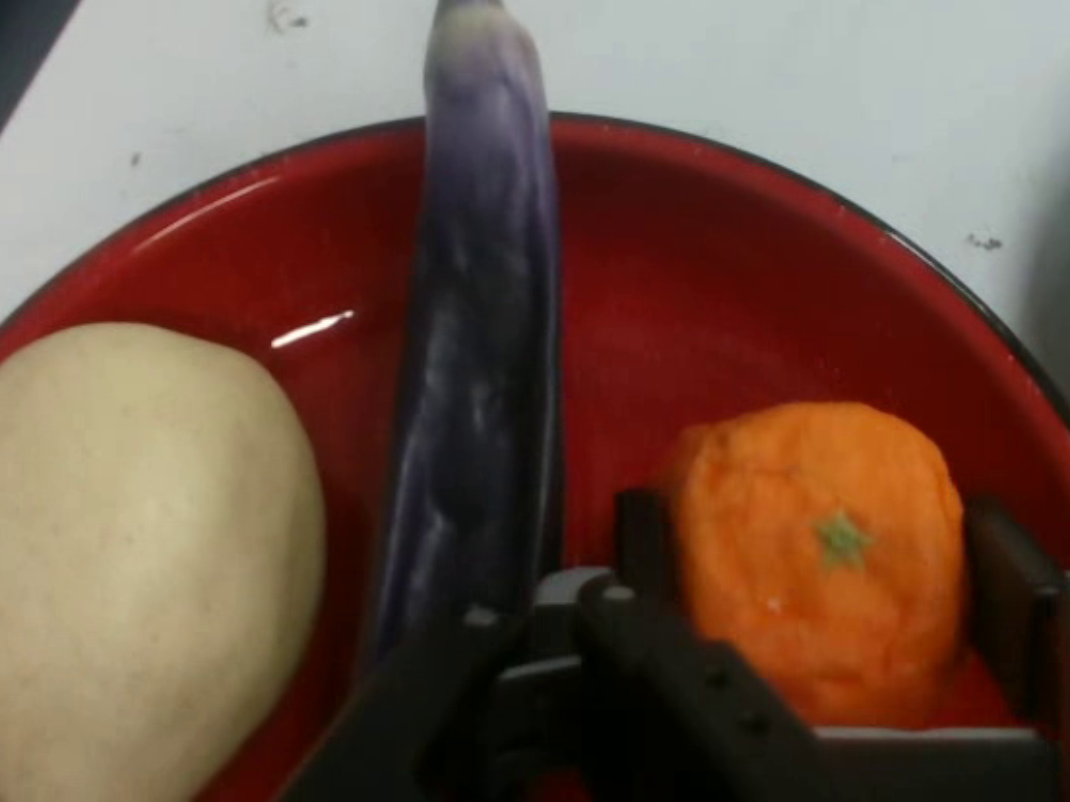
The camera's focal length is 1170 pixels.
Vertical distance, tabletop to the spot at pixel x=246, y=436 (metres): 0.050
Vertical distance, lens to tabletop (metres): 0.239
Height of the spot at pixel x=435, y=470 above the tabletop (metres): 0.047
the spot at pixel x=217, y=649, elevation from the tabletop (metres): 0.051
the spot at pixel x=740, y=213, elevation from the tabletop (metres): 0.030
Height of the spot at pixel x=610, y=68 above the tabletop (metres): 0.000
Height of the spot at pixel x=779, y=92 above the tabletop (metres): 0.000
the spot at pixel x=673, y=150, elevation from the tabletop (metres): 0.036
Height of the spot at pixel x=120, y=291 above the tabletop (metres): 0.032
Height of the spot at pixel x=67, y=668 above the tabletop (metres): 0.063
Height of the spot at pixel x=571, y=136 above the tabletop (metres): 0.038
